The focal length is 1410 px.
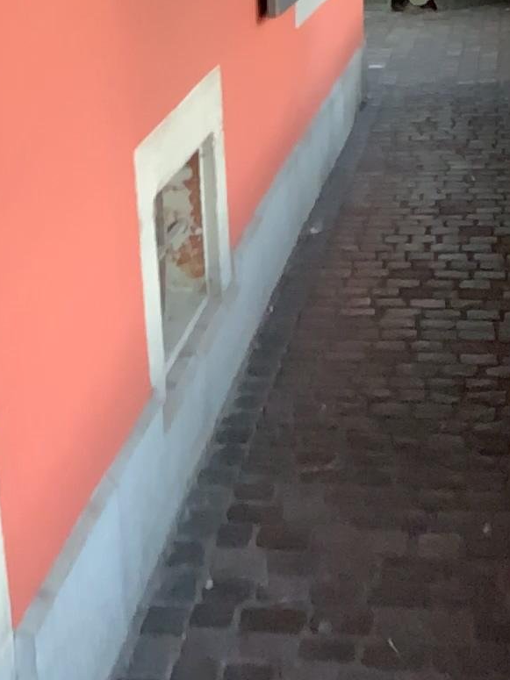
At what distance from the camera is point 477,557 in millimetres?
2726

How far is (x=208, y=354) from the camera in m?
3.46

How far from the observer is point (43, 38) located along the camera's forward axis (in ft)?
6.86

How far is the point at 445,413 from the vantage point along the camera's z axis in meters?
3.39

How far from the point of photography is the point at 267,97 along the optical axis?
437 cm

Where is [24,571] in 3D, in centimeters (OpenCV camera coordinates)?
(-33, 33, 201)

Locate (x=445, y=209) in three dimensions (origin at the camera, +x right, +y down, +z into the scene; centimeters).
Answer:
(67, -46, 500)

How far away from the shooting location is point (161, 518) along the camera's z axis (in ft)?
9.25

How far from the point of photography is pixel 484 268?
4.37 meters

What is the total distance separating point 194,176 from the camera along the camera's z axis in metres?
3.28

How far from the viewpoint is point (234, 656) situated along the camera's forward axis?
246cm

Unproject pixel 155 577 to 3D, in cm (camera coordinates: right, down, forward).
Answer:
(-19, 45, 271)
